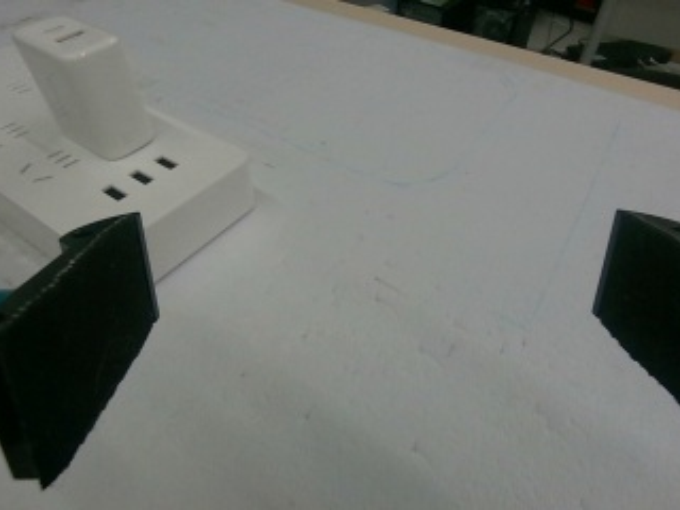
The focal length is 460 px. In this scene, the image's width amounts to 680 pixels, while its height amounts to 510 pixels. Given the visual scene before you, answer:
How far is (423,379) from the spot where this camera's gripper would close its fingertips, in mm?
75

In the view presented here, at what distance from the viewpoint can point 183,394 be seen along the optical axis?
6.50 inches

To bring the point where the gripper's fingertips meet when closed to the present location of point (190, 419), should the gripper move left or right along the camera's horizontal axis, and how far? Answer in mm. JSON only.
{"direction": "left", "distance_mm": 60}

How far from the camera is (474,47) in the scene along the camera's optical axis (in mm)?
405

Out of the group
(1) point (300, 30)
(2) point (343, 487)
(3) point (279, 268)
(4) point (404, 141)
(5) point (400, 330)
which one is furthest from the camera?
(1) point (300, 30)

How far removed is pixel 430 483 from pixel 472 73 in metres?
0.31

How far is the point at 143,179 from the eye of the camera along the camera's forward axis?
0.676 feet

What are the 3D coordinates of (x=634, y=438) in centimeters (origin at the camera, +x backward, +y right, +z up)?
(-15.8, 10.1, -6.3)

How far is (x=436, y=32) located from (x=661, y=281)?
42.0 centimetres

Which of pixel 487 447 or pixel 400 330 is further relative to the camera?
pixel 400 330

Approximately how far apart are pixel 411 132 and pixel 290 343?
171 mm

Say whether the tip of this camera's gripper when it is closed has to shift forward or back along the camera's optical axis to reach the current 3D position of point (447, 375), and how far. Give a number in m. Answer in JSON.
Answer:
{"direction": "forward", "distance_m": 0.061}

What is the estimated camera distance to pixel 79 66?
0.593 feet

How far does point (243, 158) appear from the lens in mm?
216

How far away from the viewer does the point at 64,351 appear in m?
0.06

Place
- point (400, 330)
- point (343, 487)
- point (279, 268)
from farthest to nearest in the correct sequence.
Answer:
point (279, 268) > point (400, 330) > point (343, 487)

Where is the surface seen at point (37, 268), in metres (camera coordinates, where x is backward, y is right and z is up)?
(-0.204, -0.135, -0.006)

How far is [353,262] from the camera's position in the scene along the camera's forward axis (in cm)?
21.3

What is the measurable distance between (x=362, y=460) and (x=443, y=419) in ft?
0.10

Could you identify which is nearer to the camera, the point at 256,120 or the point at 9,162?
the point at 9,162

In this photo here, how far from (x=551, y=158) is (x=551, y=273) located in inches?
3.86

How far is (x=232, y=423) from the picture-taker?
0.16 meters

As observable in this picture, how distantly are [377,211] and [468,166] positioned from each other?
7.0 cm

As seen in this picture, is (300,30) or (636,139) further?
(300,30)

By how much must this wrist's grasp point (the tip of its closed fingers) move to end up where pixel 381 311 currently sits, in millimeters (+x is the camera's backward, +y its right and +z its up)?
(-81, 9, -17)

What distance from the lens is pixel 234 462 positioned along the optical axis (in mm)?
149

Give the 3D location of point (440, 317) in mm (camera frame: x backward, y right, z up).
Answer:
(-192, 42, -26)
